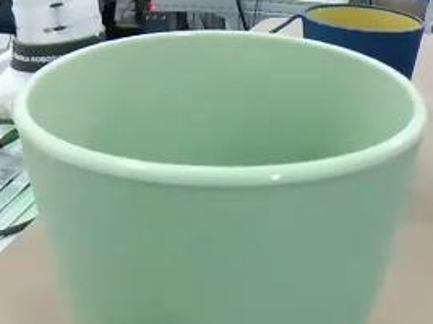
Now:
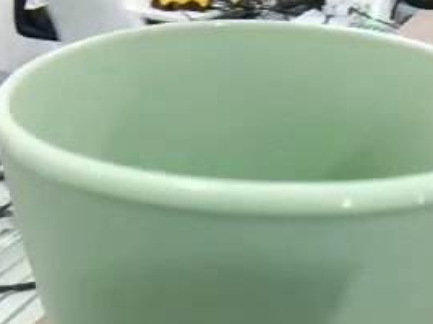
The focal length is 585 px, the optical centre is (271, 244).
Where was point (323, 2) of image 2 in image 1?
out of view
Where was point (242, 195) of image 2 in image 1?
moved
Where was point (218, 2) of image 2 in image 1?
out of view
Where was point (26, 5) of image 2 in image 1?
out of view
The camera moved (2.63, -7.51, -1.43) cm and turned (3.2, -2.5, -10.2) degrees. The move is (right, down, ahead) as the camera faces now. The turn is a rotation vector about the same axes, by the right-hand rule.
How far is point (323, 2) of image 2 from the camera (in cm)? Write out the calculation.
Match in image 1: out of view, so can't triangulate
Depth ≈ 163.1 cm
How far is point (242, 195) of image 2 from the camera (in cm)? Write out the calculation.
Match in image 1: it moved, so can't triangulate
Depth ≈ 5.6 cm
